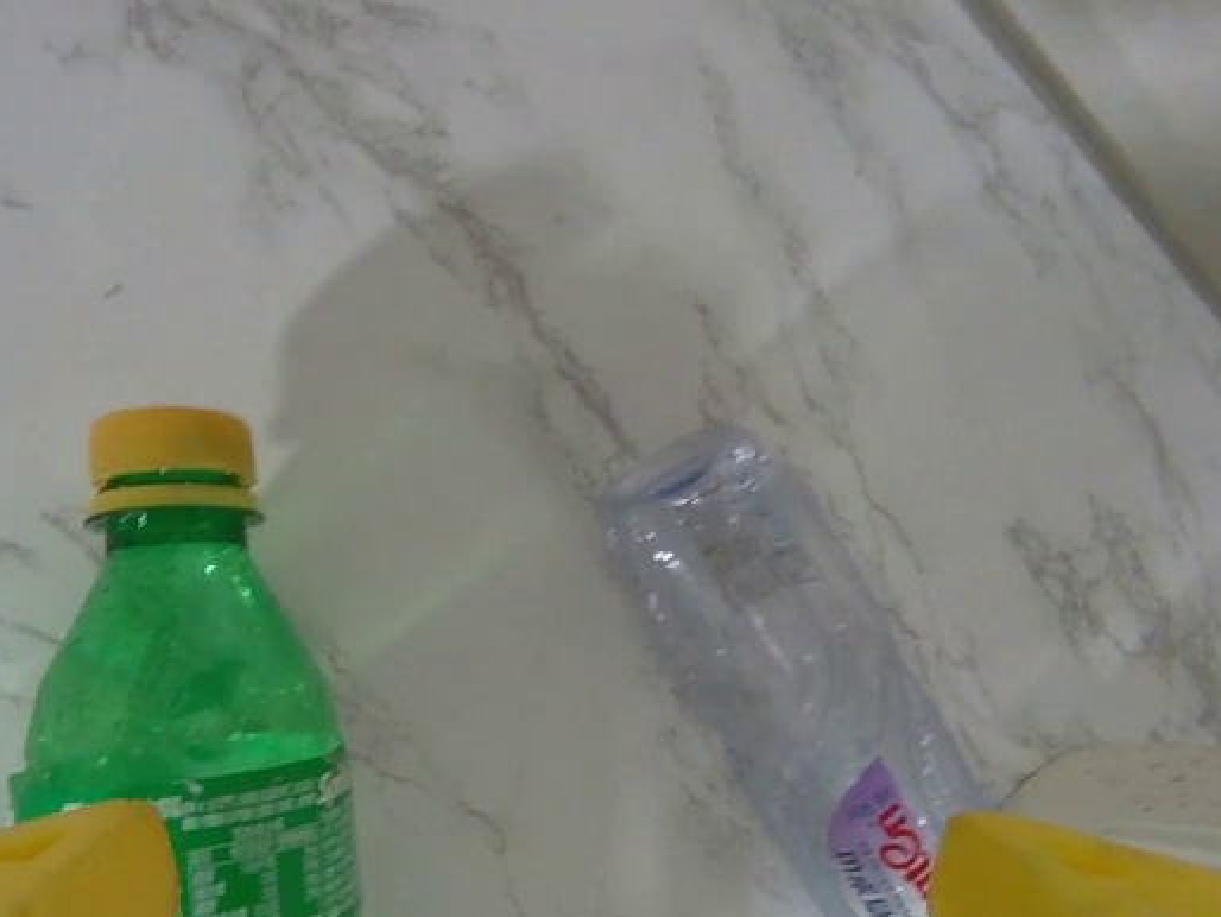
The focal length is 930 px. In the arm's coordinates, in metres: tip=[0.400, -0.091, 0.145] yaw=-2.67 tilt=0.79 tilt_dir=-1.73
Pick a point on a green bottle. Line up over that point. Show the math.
Green bottle: at (184, 699)
Going straight down, the gripper lands at: (328, 770)
Offset right in the image ~ -0.024 m
Offset up in the image ~ 0.012 m
Image right, in the arm's axes = (cos(yaw), sin(yaw)) = (cos(-2.67), sin(-2.67)) = (-0.891, -0.454)
Image up, in the arm's axes = (-sin(yaw), cos(yaw)) = (0.454, -0.891)
Move = offset right * image right + offset up * image up = -0.024 * (-0.891, -0.454) + 0.012 * (0.454, -0.891) = (0.027, 0.000) m
Goal = tip + move = (0.400, -0.091) + (0.027, 0.000) = (0.427, -0.091) m
Distance to move = sqrt(0.027**2 + 0.000**2) = 0.027 m
Lined up before moving (within 0.02 m)? 0.027 >= 0.02, so no
